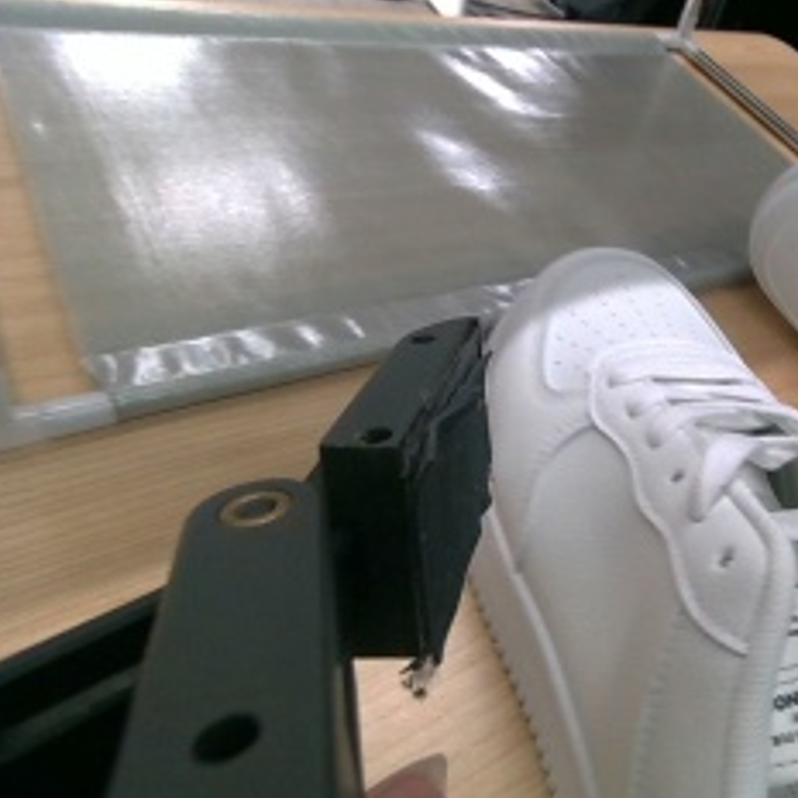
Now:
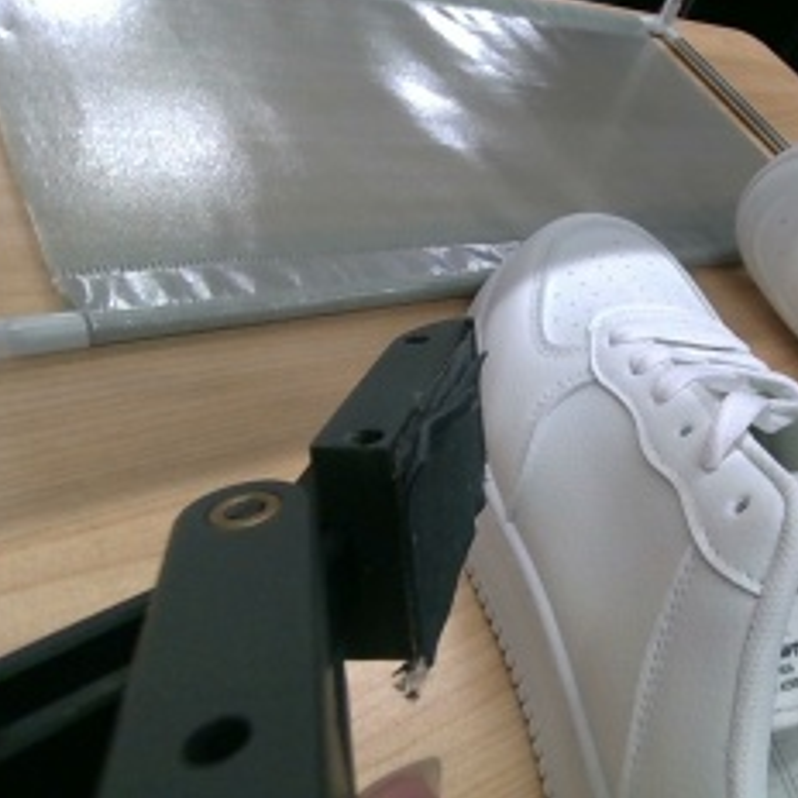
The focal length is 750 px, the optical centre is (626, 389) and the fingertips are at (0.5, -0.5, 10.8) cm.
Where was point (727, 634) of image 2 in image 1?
[714, 697]
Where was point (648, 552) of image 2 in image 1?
[642, 604]
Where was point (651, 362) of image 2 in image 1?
[648, 404]
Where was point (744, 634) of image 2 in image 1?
[731, 697]
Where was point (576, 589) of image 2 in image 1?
[576, 642]
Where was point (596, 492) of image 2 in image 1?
[594, 541]
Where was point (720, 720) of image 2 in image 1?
[711, 787]
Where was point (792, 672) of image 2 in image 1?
out of view
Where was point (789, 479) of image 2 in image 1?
[774, 527]
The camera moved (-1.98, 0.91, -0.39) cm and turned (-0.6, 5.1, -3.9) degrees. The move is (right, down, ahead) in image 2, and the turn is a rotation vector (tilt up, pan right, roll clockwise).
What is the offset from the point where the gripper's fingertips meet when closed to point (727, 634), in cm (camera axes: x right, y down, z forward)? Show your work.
Match in image 1: (714, 697)
Lens distortion: small
Corrected for the turn = (714, 697) rotated by (0.6, -5.1, 3.9) degrees = (626, 689)
Parallax in x = 626 - 727 = -101 px
Pixels from centre = 626 - 626 = 0 px
Depth = (focal length × move right - pixels from centre × move ahead) / parallax = (750 × (-1.98) - 0 × (-0.39)) / (-101) = (-1485 - 0) / (-101) = -1485 / (-101) = 14.7 cm
Right of the camera = (x - centre x) × depth / focal length = (727 - 626) × 14.7 / 750 = 2.0 cm
Down from the camera = (y - centre y) × depth / focal length = (634 - 389) × 14.7 / 750 = 4.8 cm
Offset = (right, down, depth) - fingertips = (2.0, 4.8, 14.7) - (0.5, -0.5, 10.8) = (1.5, 5.3, 3.9) cm
Is that point where the fingertips would close? no
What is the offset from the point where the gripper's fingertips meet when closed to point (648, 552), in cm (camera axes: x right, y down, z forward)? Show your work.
Match in image 1: (642, 604)
Lens distortion: small
Corrected for the turn = (642, 604) rotated by (0.6, -5.1, 3.9) degrees = (561, 594)
Parallax in x = 561 - 648 = -87 px
Pixels from centre = 561 - 626 = -65 px
Depth = (focal length × move right - pixels from centre × move ahead) / parallax = (750 × (-1.98) - (-65) × (-0.39)) / (-87) = (-1485 - 25.35) / (-87) = -1510.35 / (-87) = 17.4 cm
Right of the camera = (x - centre x) × depth / focal length = (648 - 626) × 17.4 / 750 = 0.5 cm
Down from the camera = (y - centre y) × depth / focal length = (552 - 389) × 17.4 / 750 = 3.8 cm
Offset = (right, down, depth) - fingertips = (0.5, 3.8, 17.4) - (0.5, -0.5, 10.8) = (0.0, 4.3, 6.6) cm
Is that point where the fingertips would close? no
